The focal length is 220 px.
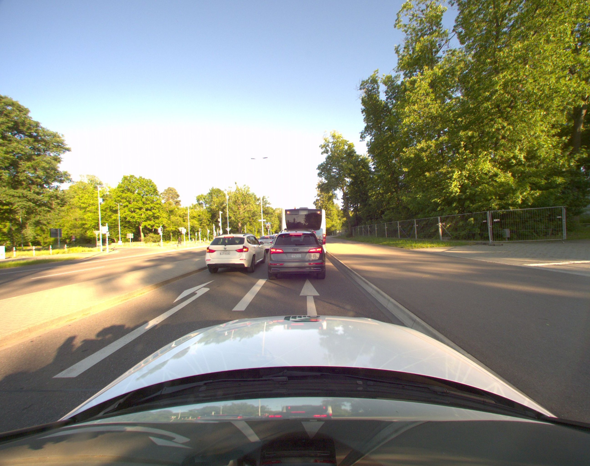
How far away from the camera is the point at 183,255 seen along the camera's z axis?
1708cm

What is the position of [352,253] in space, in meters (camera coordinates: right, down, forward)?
(3.26, 1.28, 13.41)

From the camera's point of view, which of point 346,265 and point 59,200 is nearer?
point 346,265

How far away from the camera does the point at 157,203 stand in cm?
6974

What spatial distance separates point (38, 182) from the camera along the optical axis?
27.0 metres

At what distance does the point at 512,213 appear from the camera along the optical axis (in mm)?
14574

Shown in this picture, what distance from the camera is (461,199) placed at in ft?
54.8

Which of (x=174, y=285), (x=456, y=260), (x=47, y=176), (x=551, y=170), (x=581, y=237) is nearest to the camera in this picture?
(x=174, y=285)

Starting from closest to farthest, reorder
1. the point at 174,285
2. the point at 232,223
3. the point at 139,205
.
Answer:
the point at 174,285
the point at 139,205
the point at 232,223

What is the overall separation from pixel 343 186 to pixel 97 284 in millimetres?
37179

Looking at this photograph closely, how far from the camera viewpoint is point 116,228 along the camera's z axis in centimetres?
6734

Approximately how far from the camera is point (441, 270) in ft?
22.4

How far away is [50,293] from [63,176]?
119 ft

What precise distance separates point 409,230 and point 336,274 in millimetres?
18517

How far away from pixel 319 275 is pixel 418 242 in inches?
471

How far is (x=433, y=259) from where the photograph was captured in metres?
9.11

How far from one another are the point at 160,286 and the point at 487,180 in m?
21.9

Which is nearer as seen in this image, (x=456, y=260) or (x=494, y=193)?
(x=456, y=260)

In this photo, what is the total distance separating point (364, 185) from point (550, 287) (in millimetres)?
36230

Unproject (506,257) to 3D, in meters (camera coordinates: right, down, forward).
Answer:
(7.99, 0.98, 8.52)

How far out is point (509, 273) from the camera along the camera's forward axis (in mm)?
5852

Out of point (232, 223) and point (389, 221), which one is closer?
point (389, 221)

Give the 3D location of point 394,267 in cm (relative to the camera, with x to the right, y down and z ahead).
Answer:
(338, 124, 784)
